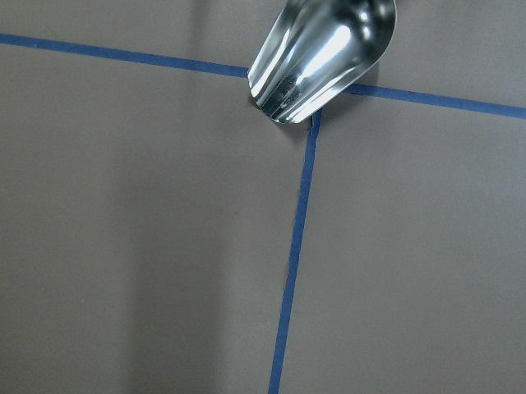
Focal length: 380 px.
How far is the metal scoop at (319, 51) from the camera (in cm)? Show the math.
Actual span ≈ 9.1 cm
Edges: (273, 26), (361, 75)
Span in the image = √((361 − 273)² + (75 − 26)²) = 101 px
Distance = focal length × actual span / span in the image = 380 × 9.1 / 101 = 34.2 cm
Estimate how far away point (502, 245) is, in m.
0.367
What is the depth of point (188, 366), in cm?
37.6
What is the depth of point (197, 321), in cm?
37.6
